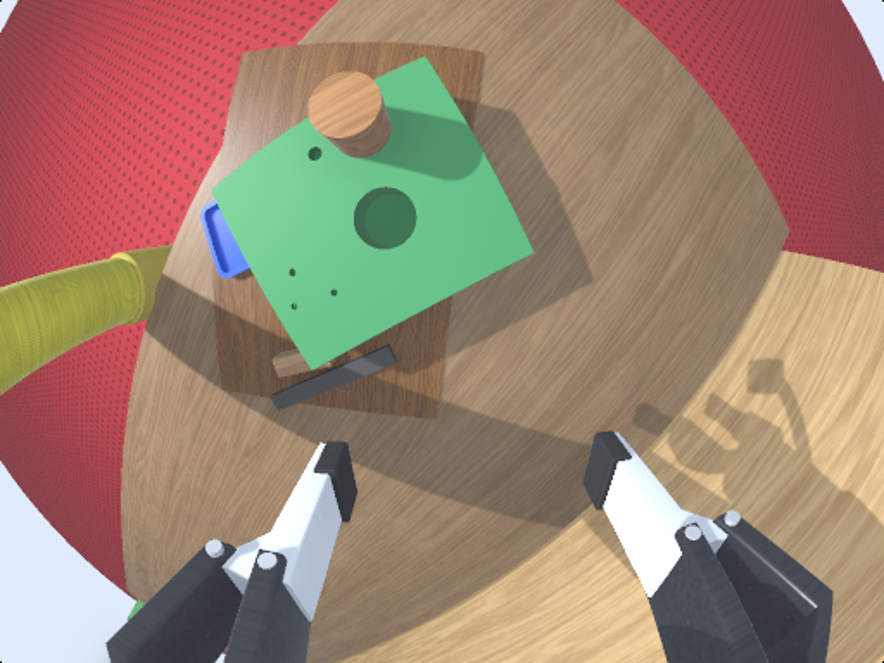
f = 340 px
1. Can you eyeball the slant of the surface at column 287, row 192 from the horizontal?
0°
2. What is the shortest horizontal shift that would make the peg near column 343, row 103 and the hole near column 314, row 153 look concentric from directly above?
37 mm
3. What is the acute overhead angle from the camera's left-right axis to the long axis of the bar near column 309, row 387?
23°
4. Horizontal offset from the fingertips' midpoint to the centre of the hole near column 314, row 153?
167 mm
